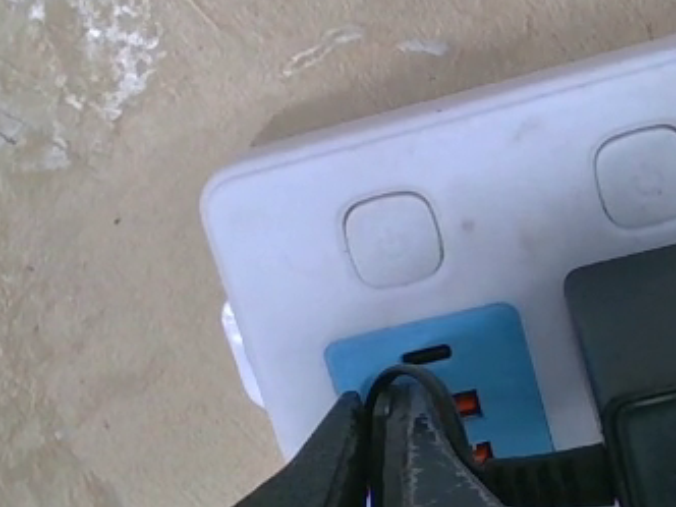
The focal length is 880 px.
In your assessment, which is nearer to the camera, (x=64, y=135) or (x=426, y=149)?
(x=426, y=149)

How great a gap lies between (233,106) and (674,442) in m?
0.11

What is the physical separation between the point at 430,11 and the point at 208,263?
67mm

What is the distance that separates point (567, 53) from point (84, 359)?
0.386 feet

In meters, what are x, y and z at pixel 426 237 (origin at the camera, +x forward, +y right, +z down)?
(0.141, 0.015, -0.003)

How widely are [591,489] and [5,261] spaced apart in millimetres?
129

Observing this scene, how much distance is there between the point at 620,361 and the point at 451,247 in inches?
1.66

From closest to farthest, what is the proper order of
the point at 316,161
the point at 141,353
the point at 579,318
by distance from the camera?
the point at 579,318
the point at 316,161
the point at 141,353

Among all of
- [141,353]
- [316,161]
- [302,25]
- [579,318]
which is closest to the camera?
[579,318]

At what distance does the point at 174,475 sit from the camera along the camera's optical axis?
0.20m

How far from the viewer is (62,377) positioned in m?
0.20

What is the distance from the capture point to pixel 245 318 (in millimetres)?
151

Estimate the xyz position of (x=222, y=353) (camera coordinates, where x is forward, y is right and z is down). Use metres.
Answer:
(0.186, -0.023, 0.021)

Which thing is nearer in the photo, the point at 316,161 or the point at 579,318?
the point at 579,318

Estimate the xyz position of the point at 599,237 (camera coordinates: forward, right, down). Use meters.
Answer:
(0.136, 0.042, -0.003)

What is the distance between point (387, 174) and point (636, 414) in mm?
60

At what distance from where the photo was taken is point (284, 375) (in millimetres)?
153

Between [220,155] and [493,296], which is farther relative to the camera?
[220,155]

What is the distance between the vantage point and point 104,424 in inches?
7.72

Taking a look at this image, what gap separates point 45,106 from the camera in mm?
178

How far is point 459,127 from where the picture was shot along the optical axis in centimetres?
13.6

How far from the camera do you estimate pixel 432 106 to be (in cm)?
14.0

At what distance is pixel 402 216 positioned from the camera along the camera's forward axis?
14.1 cm
